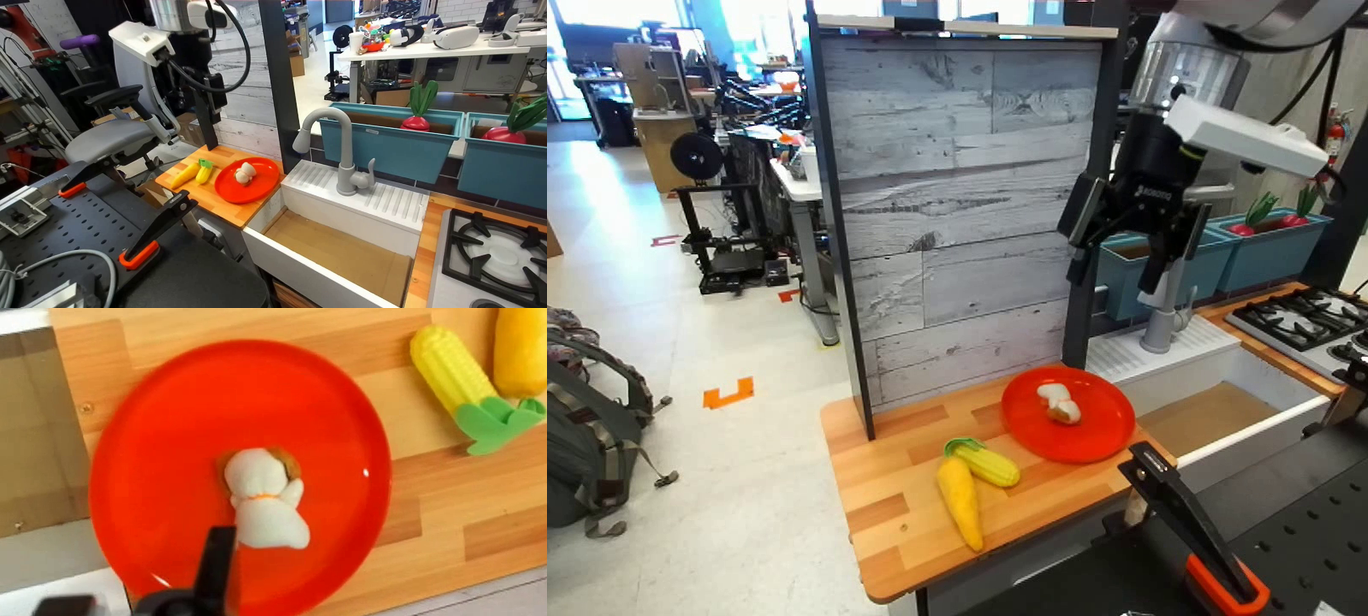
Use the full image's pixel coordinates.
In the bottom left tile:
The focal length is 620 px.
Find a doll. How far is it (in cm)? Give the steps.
Location: (267, 505)
Endpoints: (258, 448), (273, 548)
Size in pixels = sqrt((273 - 258)^2 + (548 - 448)^2) = 101 px
True size: about 5.9 cm
Depth = focal length * true size / size in pixels = 620 * 5.9 / 101 = 36.2 cm
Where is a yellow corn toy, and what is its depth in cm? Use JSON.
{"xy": [453, 371], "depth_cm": 36.9}
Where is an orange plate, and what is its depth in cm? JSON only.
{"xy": [169, 417], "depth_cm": 37.1}
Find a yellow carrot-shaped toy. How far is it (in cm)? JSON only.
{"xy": [524, 312], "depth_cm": 37.2}
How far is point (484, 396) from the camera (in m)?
0.379
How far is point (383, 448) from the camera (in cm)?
38.7
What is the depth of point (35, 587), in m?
0.401
